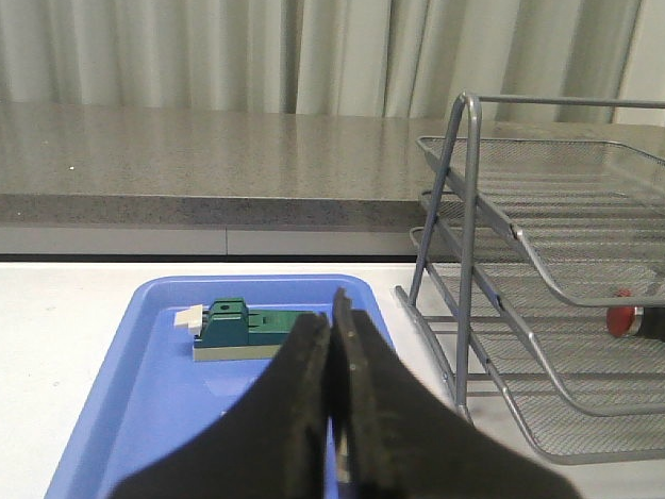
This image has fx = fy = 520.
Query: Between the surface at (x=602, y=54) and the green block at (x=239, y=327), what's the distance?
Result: approx. 120.6 cm
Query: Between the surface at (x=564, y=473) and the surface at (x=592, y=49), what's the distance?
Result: approx. 116.7 cm
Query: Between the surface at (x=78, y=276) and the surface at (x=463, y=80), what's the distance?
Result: approx. 98.4 cm
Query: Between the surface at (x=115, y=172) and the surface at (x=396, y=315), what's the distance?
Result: approx. 44.6 cm
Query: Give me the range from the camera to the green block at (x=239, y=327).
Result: approx. 50.4 cm
